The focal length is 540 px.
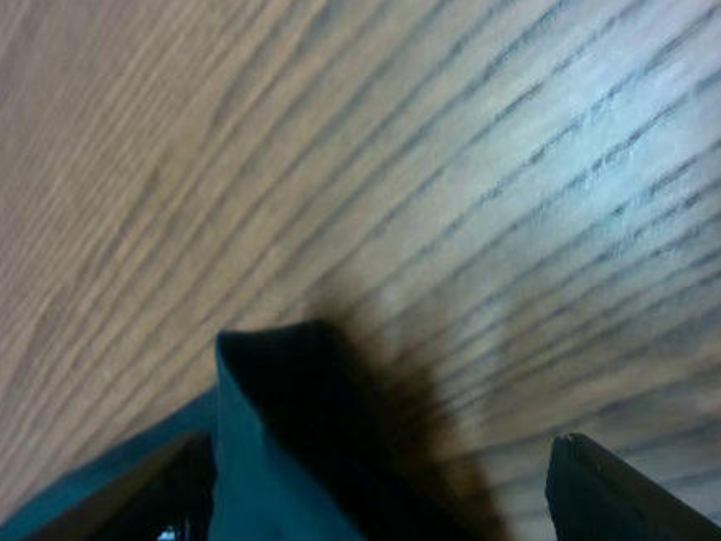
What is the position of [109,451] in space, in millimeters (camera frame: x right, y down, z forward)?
(-107, 77, 232)

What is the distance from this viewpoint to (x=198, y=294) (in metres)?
0.181

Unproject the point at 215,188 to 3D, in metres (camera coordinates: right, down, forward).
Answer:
(-0.045, -0.026, 0.168)

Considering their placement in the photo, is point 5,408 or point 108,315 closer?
point 108,315

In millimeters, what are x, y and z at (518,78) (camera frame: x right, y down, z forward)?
(34, -41, 112)

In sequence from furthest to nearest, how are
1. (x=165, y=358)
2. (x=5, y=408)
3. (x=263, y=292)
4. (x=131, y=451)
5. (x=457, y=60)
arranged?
(x=5, y=408) > (x=131, y=451) > (x=165, y=358) > (x=263, y=292) > (x=457, y=60)

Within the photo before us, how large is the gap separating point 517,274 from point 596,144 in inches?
1.27

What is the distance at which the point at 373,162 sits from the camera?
135 millimetres

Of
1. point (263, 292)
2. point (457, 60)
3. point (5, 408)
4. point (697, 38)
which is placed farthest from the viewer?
point (5, 408)

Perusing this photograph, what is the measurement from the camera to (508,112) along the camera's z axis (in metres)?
0.114

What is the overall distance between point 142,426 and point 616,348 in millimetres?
180

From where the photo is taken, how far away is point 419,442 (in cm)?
14.2

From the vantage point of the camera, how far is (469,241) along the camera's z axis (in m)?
0.124

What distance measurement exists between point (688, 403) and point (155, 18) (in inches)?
7.10

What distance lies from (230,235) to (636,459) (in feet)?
0.411

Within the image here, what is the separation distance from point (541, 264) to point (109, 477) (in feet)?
0.680

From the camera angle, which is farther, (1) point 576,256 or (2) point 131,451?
(2) point 131,451

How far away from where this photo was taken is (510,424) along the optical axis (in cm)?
12.7

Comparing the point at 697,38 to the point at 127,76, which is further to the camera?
the point at 127,76

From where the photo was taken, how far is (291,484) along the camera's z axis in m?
0.139

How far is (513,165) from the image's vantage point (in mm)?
116

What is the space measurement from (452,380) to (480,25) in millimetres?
83

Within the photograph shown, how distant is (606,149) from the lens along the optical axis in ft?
0.343
